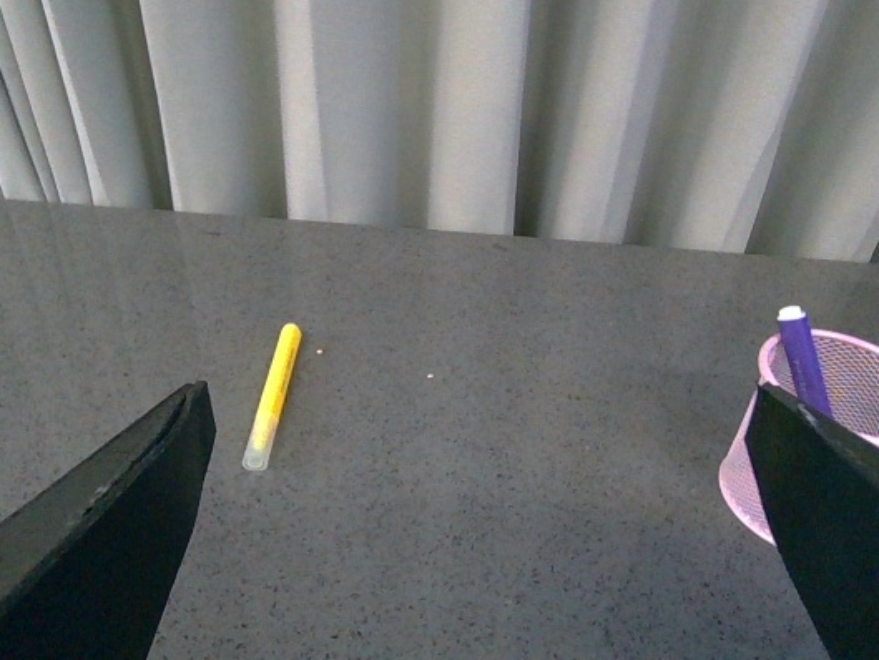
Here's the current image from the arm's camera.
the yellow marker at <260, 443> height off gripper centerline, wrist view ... 9.1 inches down
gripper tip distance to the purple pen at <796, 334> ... 13.0 inches
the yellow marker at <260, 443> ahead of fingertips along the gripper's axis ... 9.0 inches
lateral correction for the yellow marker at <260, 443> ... left
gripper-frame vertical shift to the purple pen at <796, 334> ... 5.6 inches down
